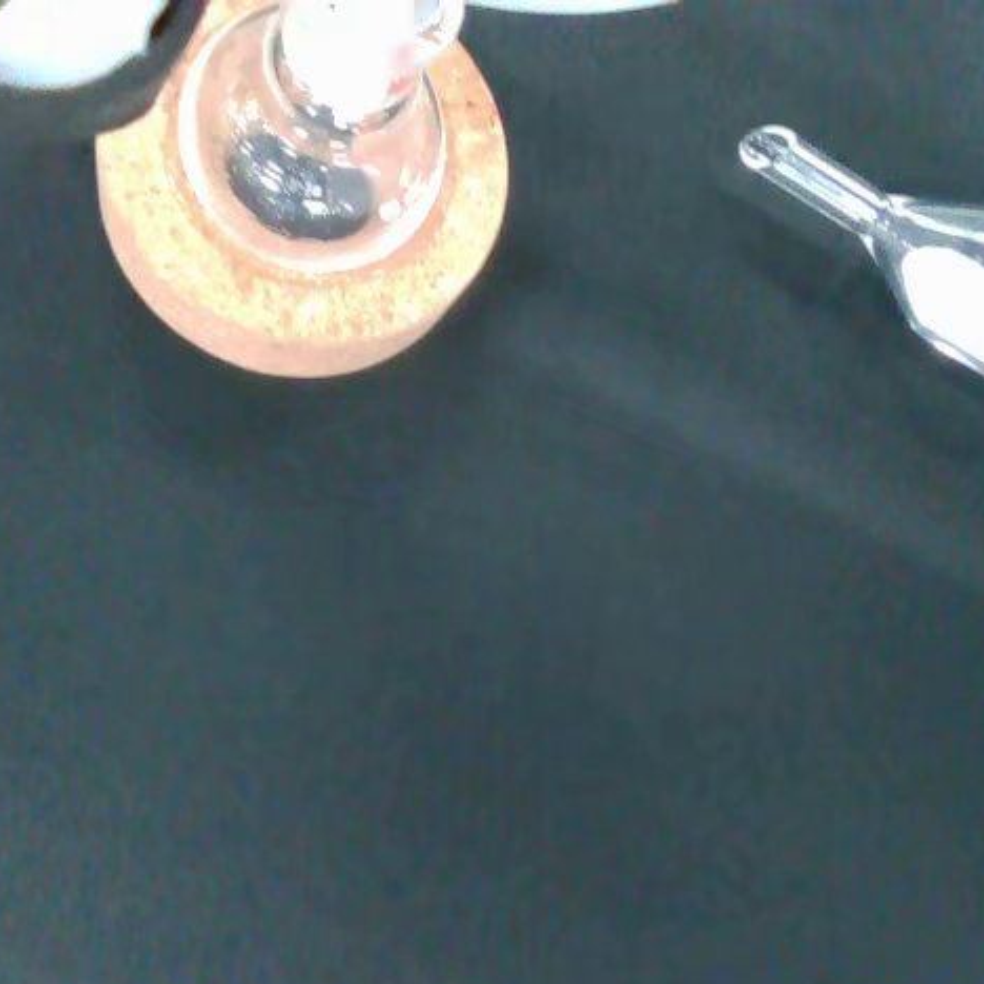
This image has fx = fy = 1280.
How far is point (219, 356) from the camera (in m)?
0.263
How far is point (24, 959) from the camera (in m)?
0.239
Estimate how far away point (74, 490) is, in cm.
25.3
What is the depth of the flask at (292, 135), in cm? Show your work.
Physical size ≈ 4.9 cm
Opposite edges: (179, 135), (444, 135)
Apparent size = 444 - 179 = 265 px
Depth = focal length · physical size / apparent size = 1280 · 4.9 / 265 = 23.7 cm
